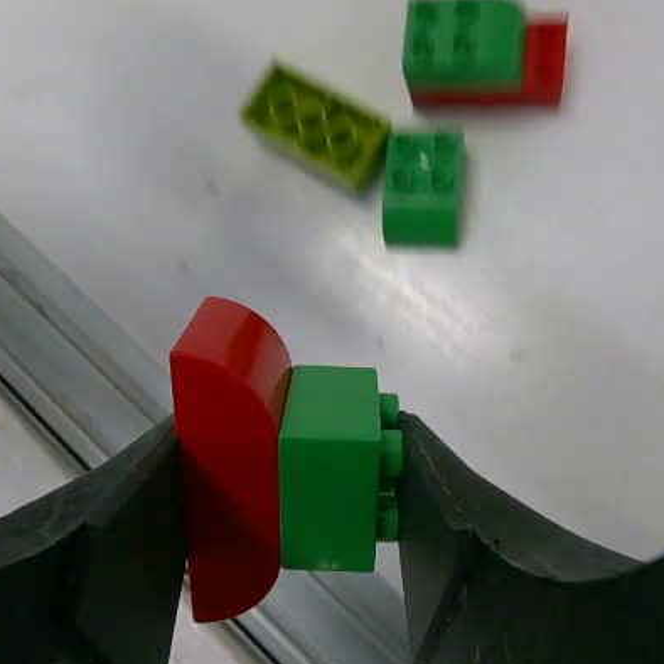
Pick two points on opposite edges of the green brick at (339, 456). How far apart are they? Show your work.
Actual size ≈ 4.2 cm
Endpoints: (339, 368), (339, 570)
Size in the image = 570 - 368 = 202 px
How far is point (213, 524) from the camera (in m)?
0.131
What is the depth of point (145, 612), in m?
0.102
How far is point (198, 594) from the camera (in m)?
0.138
